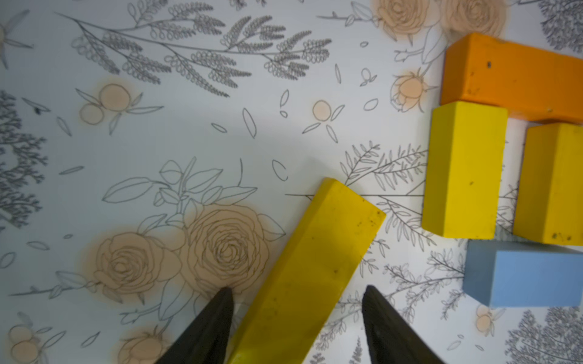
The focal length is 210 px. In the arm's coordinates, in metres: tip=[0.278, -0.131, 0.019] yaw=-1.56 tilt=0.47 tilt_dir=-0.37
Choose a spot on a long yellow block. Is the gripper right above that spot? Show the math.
Long yellow block: pixel (315, 261)
Where the gripper would land: (294, 296)
Offset right in the picture: about 0.007 m
Offset up in the picture: about 0.018 m
Picture right, in the arm's axes = (cos(yaw), sin(yaw)) = (cos(-1.56), sin(-1.56)) = (0.011, -1.000)
Picture up, in the arm's axes = (-sin(yaw), cos(yaw)) = (1.000, 0.011)
Move = offset right * picture right + offset up * picture up = 0.007 * (0.011, -1.000) + 0.018 * (1.000, 0.011) = (0.018, -0.007) m
Goal = tip + move = (0.278, -0.131) + (0.018, -0.007) = (0.296, -0.138) m
Length of the move = sqrt(0.018^2 + (-0.007)^2) = 0.019 m
Lined up (within 0.02 m)? 0.019 < 0.02, so yes
